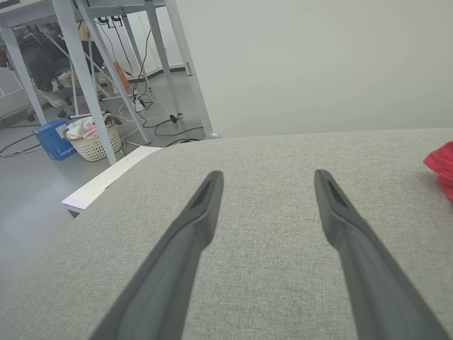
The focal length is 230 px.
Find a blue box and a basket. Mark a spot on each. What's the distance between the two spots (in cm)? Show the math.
Blue box: pixel (59, 148), depth ≈ 129.5 cm
Basket: pixel (88, 147), depth ≈ 117.8 cm
Difference across the image ≈ 26.7 cm
Depth difference = 129.5 - 117.8 = 11.7 cm
Straight-line distance = √(difference across the image² + depth difference²) = √(26.7² + 11.7²) = 29.2 cm
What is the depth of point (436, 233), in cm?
19.3
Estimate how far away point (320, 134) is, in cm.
39.8
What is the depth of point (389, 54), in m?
0.490
